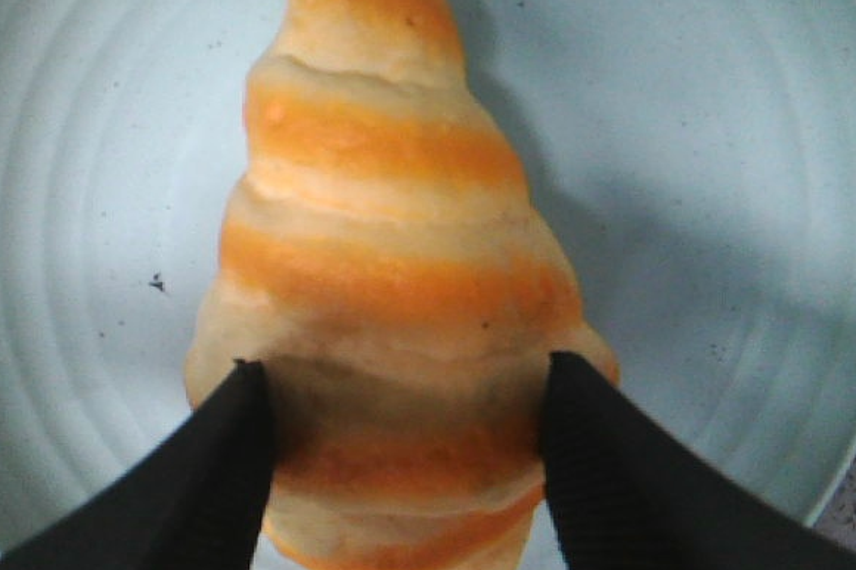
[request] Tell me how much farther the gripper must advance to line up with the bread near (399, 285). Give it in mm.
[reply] 10 millimeters
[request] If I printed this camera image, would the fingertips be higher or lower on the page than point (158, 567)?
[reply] Higher
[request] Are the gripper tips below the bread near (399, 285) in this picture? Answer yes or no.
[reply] Yes
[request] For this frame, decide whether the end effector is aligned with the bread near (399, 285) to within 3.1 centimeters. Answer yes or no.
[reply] Yes
